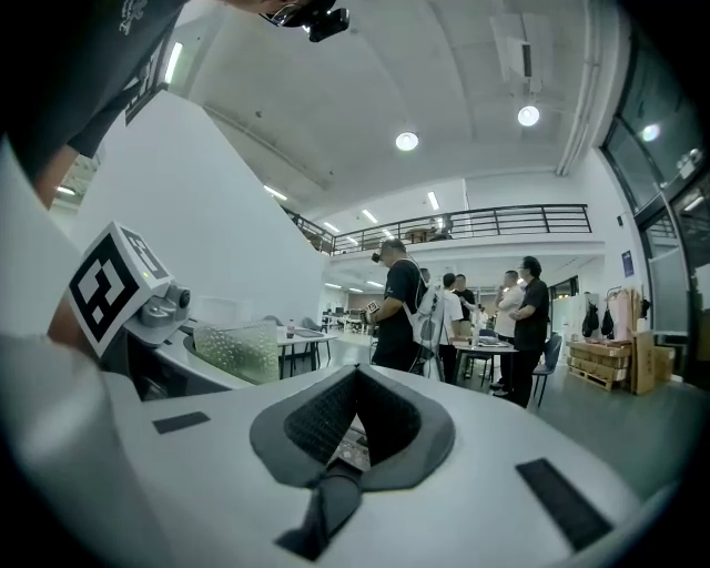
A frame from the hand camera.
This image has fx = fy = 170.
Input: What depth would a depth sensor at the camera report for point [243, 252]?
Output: 2.15 m
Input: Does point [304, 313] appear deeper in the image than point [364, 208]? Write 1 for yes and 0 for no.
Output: 0
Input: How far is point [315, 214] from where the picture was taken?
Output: 6.98 m
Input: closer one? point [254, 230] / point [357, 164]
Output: point [254, 230]
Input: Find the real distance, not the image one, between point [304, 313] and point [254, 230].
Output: 1.71 m
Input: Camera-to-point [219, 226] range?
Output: 1.82 m
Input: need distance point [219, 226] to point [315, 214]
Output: 5.63 m
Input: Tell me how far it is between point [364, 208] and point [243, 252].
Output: 5.92 m
